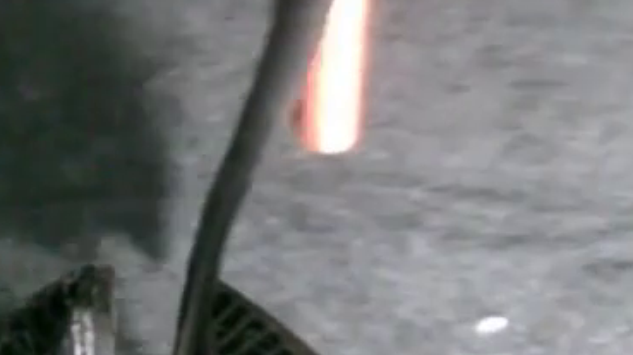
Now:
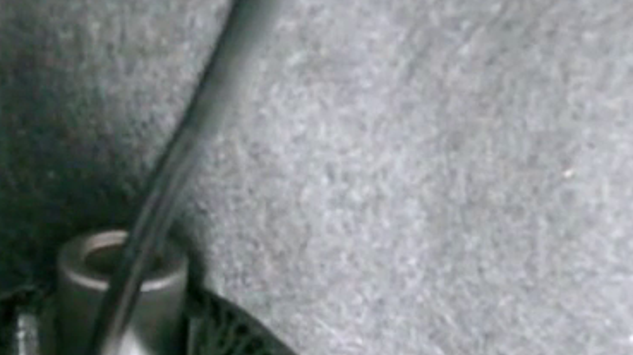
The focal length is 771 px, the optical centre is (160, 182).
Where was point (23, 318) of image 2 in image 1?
on the gripper
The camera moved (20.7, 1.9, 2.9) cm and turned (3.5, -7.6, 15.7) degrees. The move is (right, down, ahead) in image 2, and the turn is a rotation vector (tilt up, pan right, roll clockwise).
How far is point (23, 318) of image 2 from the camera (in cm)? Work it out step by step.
Match in image 1: it moves with the camera, so can't triangulate
Estimated depth ≈ 11.1 cm
